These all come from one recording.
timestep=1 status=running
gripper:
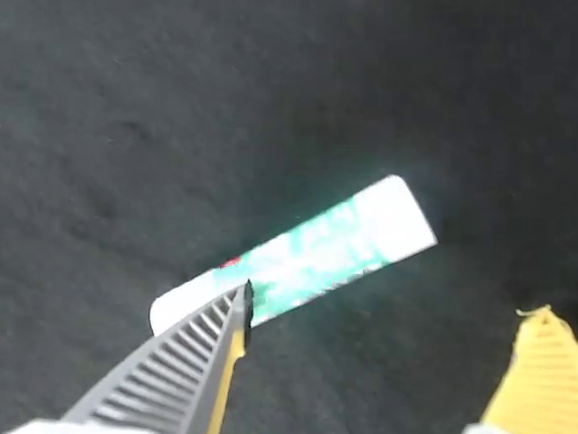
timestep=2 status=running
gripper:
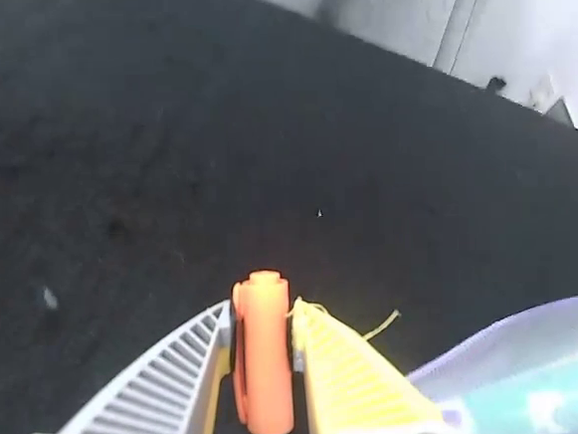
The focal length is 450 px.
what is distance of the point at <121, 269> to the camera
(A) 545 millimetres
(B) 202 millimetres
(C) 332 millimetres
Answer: (B) 202 millimetres
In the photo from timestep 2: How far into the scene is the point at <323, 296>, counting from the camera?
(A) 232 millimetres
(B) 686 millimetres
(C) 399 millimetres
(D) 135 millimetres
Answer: (A) 232 millimetres
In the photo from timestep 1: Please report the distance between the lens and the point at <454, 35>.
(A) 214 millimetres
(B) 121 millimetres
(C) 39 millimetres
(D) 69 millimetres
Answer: (B) 121 millimetres
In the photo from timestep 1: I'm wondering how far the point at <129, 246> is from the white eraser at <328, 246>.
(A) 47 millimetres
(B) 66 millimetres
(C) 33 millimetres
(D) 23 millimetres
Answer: (B) 66 millimetres
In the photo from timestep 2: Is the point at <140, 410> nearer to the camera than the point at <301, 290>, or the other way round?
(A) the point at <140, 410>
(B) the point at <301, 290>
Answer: (A) the point at <140, 410>
